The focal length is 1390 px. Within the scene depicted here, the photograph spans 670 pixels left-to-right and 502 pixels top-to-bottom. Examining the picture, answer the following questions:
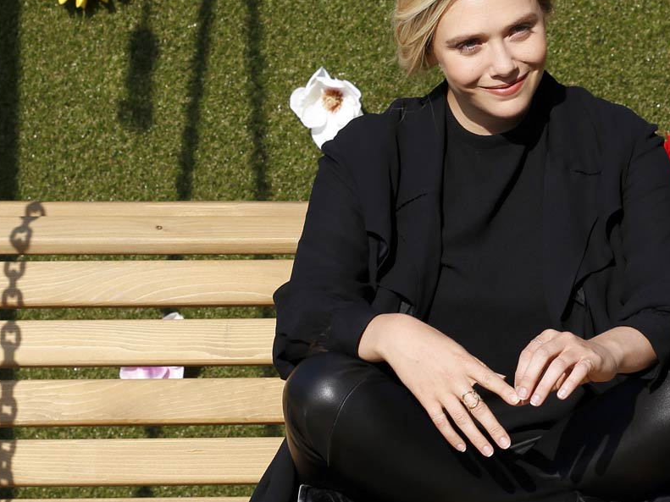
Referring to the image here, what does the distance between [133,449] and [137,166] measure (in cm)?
113

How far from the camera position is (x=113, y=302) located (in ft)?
10.7

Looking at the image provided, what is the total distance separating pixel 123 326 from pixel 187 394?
0.71 feet

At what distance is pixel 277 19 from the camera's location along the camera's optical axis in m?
4.11

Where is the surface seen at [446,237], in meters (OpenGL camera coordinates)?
(0.22, 0.03, -2.79)

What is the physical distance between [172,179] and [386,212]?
4.85 ft

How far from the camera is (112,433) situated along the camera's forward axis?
4.21 meters

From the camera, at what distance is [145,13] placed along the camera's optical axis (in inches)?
162

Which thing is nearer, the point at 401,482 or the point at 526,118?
the point at 401,482

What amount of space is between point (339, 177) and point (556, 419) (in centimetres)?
65

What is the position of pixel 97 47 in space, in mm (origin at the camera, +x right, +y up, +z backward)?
(-679, 583, -4097)

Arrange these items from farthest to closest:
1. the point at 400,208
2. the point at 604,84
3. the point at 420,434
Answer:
the point at 604,84
the point at 400,208
the point at 420,434

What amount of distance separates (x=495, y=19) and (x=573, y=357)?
2.31 ft

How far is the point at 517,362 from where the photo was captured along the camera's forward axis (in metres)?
2.76

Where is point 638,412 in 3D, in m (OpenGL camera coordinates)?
(0.54, -0.29, -2.41)

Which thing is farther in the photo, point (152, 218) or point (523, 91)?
point (152, 218)

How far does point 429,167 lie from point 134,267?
83 centimetres

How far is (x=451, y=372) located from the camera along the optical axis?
228 cm

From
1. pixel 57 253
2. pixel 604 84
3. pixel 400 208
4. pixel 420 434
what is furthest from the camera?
pixel 604 84

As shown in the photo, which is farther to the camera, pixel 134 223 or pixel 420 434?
pixel 134 223

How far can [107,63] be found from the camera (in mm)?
4094

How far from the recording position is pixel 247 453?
3208mm

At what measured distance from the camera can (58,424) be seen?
3.18 m
